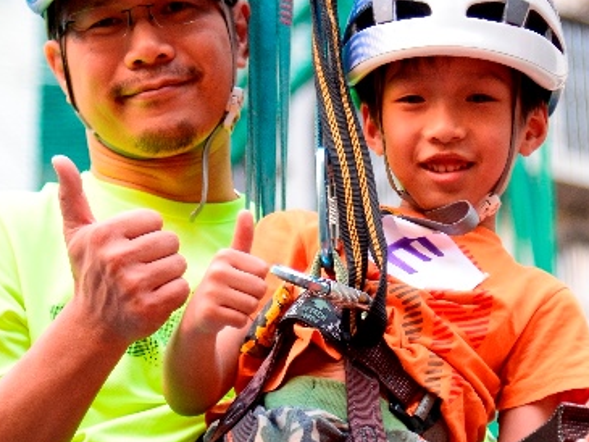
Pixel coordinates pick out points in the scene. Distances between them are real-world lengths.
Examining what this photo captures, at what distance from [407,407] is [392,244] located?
311mm

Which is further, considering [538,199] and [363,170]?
[538,199]

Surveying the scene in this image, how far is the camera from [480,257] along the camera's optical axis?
3.42 meters

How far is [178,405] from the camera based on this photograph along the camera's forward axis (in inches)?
124

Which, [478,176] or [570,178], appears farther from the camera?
[570,178]

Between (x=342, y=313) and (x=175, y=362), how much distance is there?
23cm

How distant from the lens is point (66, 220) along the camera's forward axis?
9.80 ft

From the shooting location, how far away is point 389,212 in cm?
343

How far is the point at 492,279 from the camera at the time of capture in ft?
11.1

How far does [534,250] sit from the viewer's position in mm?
5807

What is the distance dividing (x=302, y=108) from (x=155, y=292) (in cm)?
408

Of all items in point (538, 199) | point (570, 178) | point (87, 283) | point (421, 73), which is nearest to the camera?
point (87, 283)

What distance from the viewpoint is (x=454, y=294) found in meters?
3.29

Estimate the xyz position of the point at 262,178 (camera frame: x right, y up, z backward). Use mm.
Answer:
(-49, 66, -3610)

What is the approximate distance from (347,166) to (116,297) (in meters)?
0.37

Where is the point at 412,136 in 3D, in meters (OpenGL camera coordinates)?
(0.17, 0.12, -3.40)

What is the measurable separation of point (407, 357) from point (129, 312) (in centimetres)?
44

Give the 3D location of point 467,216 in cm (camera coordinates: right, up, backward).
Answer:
(25, 1, -337)

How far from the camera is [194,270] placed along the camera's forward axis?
11.4ft

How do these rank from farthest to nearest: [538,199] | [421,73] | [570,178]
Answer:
[570,178], [538,199], [421,73]

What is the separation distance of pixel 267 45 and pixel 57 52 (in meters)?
0.32

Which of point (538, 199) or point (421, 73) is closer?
point (421, 73)

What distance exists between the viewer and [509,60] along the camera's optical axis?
11.2 ft
